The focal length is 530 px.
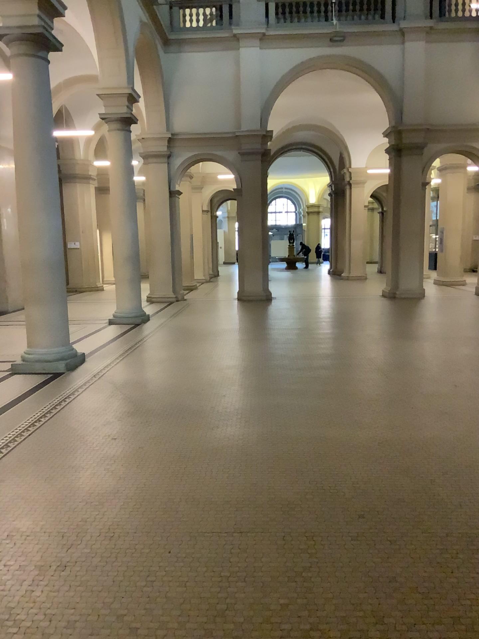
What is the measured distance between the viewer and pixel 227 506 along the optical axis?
10.5 ft

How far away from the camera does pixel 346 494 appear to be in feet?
10.8

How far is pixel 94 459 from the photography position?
395cm

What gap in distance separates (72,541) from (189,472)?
103 cm

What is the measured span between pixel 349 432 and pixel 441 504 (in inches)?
51.3

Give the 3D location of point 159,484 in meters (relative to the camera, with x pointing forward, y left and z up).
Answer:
(3.51, 0.52, -1.14)

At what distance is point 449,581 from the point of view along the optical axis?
8.02 feet

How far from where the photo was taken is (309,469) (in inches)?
146

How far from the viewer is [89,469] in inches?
149

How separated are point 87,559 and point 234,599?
816 millimetres

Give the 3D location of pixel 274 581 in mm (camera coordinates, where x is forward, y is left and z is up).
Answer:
(2463, -167, -1251)

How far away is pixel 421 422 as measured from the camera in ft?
15.1

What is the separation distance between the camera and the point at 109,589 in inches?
96.3

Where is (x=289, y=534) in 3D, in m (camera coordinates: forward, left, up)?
(2.86, -0.28, -1.20)

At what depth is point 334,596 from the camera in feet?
7.73
